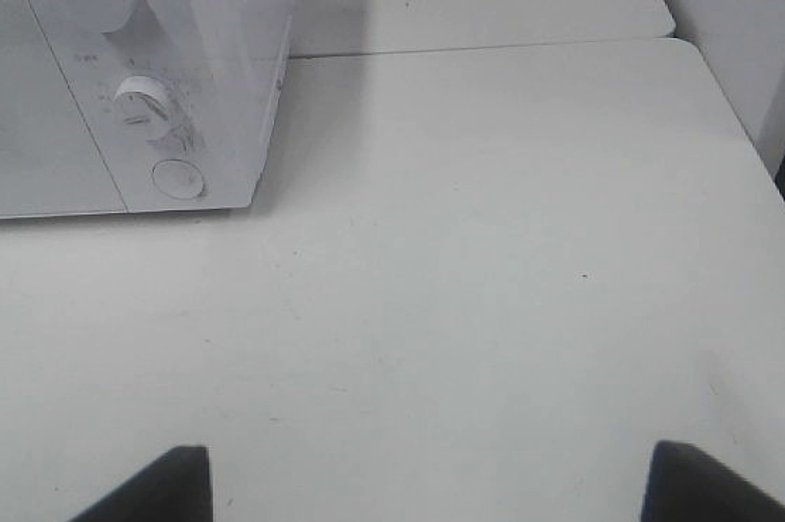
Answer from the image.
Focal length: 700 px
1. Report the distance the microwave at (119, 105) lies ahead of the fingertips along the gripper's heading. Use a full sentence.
The fingertips would come level with the microwave at (119, 105) after a forward move of 361 mm.
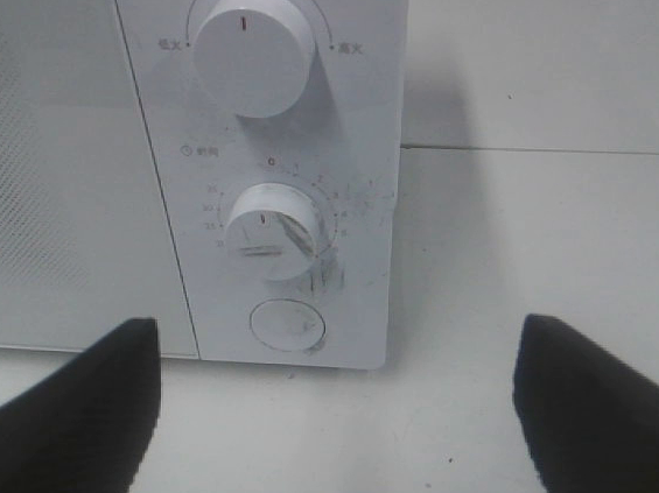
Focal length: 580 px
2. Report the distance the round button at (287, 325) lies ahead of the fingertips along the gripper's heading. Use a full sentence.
The fingertips would come level with the round button at (287, 325) after a forward move of 134 mm.
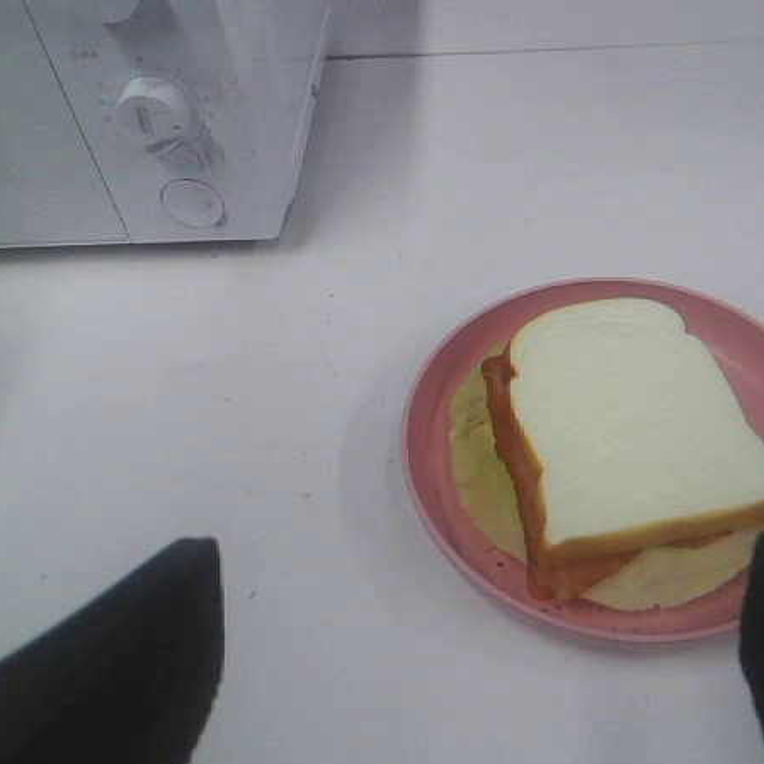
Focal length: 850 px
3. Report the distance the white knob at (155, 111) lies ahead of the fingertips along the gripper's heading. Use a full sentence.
The fingertips would come level with the white knob at (155, 111) after a forward move of 361 mm.
